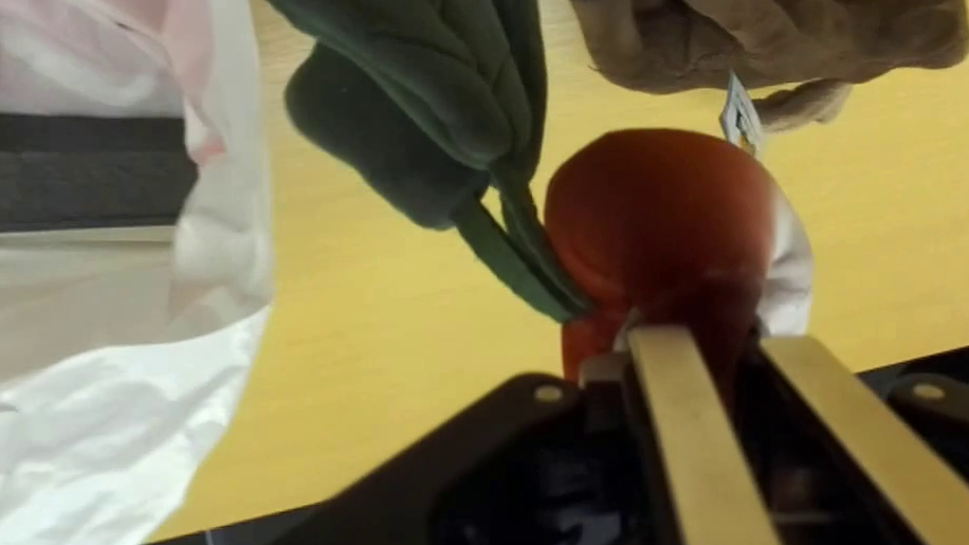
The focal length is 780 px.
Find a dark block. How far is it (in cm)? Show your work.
Location: (64, 176)
Edge pixels: (56, 116), (62, 230)
Span in the image = √((62 − 56)² + (230 − 116)²) = 114 px
True span ≈ 6.0 cm
Distance = focal length × true span ÷ span in the image = 780 × 6.0 ÷ 114 = 41.1 cm
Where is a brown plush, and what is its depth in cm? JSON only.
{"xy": [752, 38], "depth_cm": 37.0}
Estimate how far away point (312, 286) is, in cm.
55.5
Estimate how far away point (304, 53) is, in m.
0.39
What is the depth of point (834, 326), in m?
0.82
